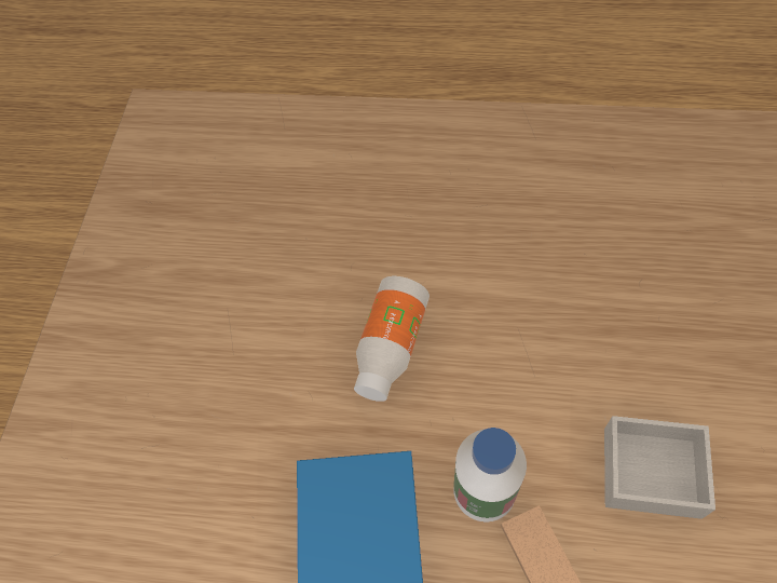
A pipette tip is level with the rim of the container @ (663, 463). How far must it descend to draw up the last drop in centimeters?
2.9 centimetres
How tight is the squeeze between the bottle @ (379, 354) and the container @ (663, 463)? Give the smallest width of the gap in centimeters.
17.7 centimetres
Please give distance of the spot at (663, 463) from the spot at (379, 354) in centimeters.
25.4 centimetres
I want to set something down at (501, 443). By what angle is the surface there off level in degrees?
0°
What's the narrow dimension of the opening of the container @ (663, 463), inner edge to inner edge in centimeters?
6.0 centimetres
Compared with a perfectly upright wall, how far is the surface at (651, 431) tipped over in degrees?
1°
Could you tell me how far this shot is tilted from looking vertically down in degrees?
30°
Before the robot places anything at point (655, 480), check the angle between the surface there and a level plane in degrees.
0°
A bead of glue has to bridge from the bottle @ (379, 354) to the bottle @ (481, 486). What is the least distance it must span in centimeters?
8.4 centimetres
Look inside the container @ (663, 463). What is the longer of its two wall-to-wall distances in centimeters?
6.9 centimetres
